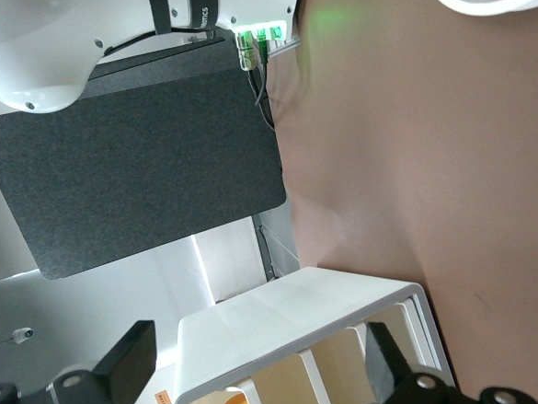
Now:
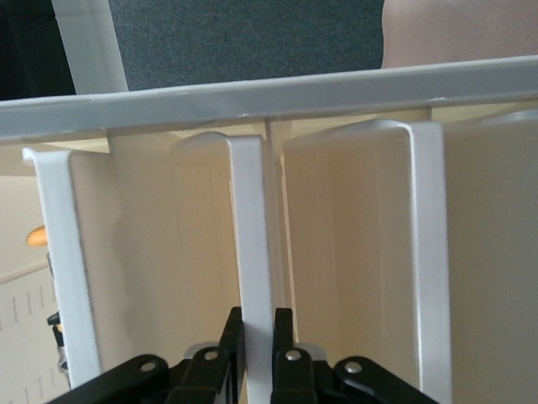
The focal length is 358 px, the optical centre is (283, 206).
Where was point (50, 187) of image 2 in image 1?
[251, 399]
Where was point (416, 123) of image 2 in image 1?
[357, 326]
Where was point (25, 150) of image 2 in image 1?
[230, 387]
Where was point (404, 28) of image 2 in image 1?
[305, 200]
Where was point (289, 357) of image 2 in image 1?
on the gripper
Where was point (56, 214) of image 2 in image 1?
out of view
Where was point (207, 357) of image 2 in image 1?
on the gripper
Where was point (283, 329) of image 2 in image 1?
on the gripper
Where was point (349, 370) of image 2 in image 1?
on the gripper
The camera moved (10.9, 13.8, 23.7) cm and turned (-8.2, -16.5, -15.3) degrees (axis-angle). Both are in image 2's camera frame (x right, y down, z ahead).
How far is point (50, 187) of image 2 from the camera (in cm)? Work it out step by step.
In image 1: (251, 399)
Lens distortion: small
Corrected for the turn = (251, 399) rotated by (8.2, 16.5, 15.3) degrees = (312, 336)
Parallax in x = 312 − 50 = 262 px
Pixels from centre = 312 − 283 = 29 px
Depth = (focal length × move right − pixels from centre × move ahead) / parallax = (358 × 10.9 − 29 × 23.7) / 262 = (3902.2 − 687.3) / 262 = 3214.9 / 262 = 12.3 cm
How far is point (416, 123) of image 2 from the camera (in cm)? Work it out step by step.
In image 1: (357, 326)
Lens distortion: small
Corrected for the turn = (357, 326) rotated by (8.2, 16.5, 15.3) degrees = (437, 310)
Parallax in y = 310 − 123 = 187 px
Pixels from centre = 310 − 206 = 104 px
Depth = (focal length × move down − pixels from centre × move ahead) / parallax = (358 × 13.8 − 104 × 23.7) / 187 = (4940.4 − 2464.8) / 187 = 2475.6 / 187 = 13.2 cm
